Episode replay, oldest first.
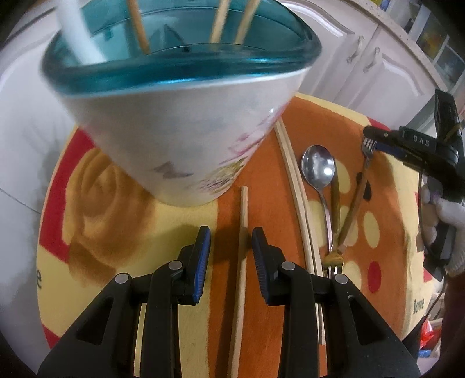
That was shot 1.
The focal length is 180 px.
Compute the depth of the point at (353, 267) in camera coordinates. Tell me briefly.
That's 13 cm.
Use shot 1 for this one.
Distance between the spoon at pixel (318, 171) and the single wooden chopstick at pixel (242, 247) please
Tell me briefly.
Looks like 9 cm.
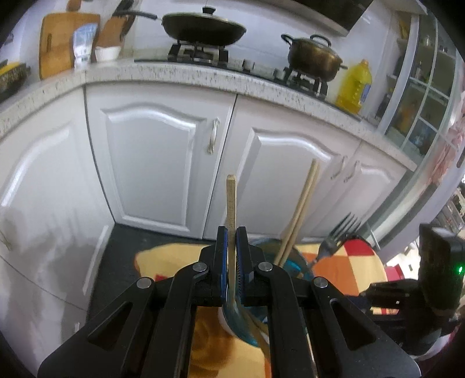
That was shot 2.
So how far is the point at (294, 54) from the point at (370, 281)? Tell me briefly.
Around 80 cm, point to point.
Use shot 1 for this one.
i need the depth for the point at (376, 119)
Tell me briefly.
Approximately 51 cm.
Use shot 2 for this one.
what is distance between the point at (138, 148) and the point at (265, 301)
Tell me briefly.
About 55 cm, straight-line.
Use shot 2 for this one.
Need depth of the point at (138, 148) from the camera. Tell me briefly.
Maybe 49 cm.
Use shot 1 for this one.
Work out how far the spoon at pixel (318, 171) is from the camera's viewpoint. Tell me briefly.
15 cm from the camera.
